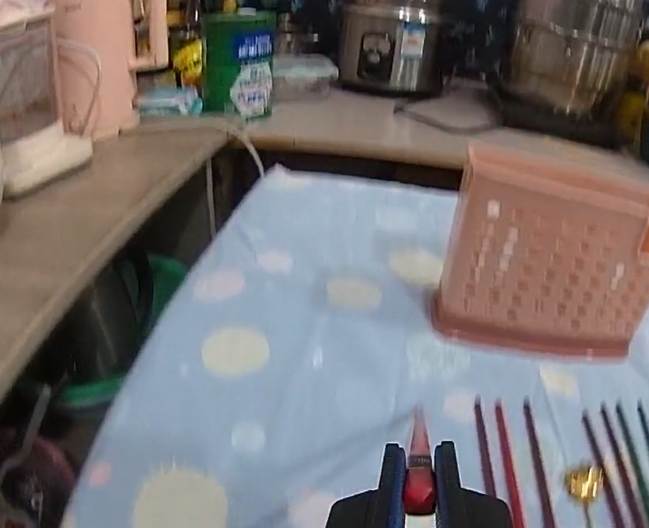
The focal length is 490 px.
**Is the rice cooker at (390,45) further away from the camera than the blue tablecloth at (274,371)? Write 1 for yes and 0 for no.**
1

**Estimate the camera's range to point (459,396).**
13.1 inches

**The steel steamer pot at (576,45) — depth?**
29.7 inches

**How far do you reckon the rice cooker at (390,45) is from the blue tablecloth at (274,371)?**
30.6 inches

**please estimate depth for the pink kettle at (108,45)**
24.0 inches

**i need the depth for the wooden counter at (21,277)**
14.7 inches

